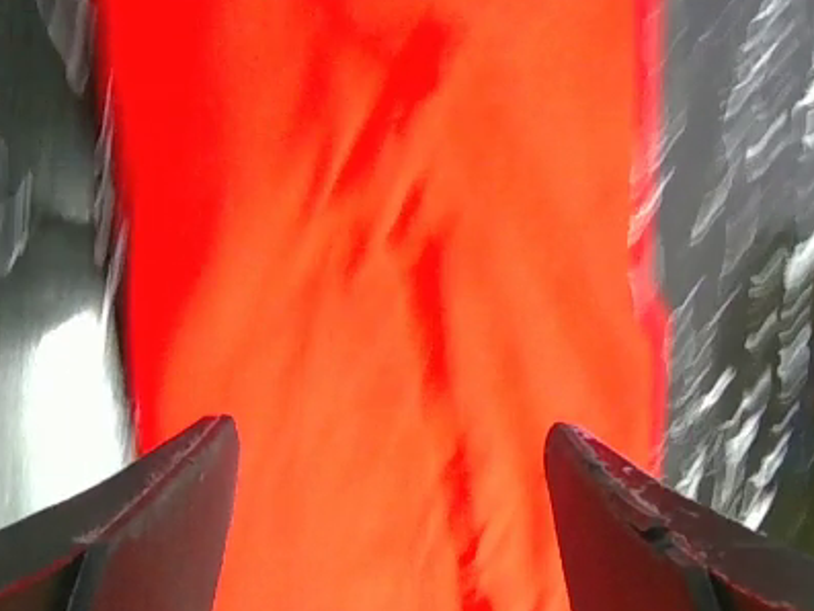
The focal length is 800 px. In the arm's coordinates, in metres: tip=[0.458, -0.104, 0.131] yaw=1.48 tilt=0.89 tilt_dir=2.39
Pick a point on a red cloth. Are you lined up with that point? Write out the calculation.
Red cloth: at (382, 44)
Going straight down, the gripper lands at: (163, 337)
Offset right in the picture ≈ 0.074 m
Offset up in the picture ≈ 0.090 m
Picture right, in the arm's axes = (cos(yaw), sin(yaw)) = (cos(1.48), sin(1.48)) = (0.091, 0.996)
Picture up, in the arm's axes = (-sin(yaw), cos(yaw)) = (-0.996, 0.091)
Move = offset right × picture right + offset up × picture up = 0.074 × (0.091, 0.996) + 0.090 × (-0.996, 0.091) = (-0.083, 0.082) m
Goal = tip + move = (0.458, -0.104) + (-0.083, 0.082) = (0.375, -0.022) m
Distance to move = √((-0.083)² + 0.082²) = 0.117 m
Lined up (within 0.02 m)? 0.117 ≥ 0.02, so no
